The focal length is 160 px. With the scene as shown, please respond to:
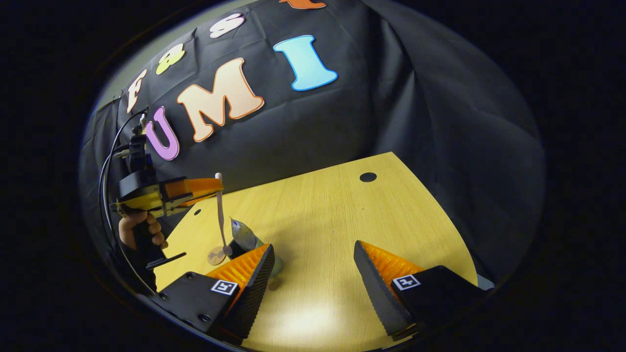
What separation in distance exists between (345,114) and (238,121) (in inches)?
16.80

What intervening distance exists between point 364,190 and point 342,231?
15.8 cm

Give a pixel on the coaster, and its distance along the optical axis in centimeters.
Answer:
[215, 255], 36.0 centimeters

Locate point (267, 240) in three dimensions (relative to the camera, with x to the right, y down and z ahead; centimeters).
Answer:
(-12.2, 18.1, 37.5)

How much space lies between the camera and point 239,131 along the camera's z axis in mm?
570

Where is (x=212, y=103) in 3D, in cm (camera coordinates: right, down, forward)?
(-43.6, -37.2, 49.0)

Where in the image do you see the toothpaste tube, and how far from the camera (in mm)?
[242, 234], 239 mm

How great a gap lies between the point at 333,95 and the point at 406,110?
302mm

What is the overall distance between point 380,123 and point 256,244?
2.009ft

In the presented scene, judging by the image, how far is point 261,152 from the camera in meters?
0.622

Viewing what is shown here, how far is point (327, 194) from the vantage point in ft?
1.563

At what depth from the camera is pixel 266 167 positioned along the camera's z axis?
25.96 inches

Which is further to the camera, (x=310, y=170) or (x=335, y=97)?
(x=310, y=170)

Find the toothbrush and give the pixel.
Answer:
(221, 215)

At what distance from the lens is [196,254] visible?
14.74 inches

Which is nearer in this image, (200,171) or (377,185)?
(377,185)

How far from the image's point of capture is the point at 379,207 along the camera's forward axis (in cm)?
35.5

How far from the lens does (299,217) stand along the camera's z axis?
42.2cm

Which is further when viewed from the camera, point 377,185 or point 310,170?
point 310,170

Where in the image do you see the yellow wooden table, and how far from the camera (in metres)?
[332,215], 0.388 metres

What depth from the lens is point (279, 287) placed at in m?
0.240
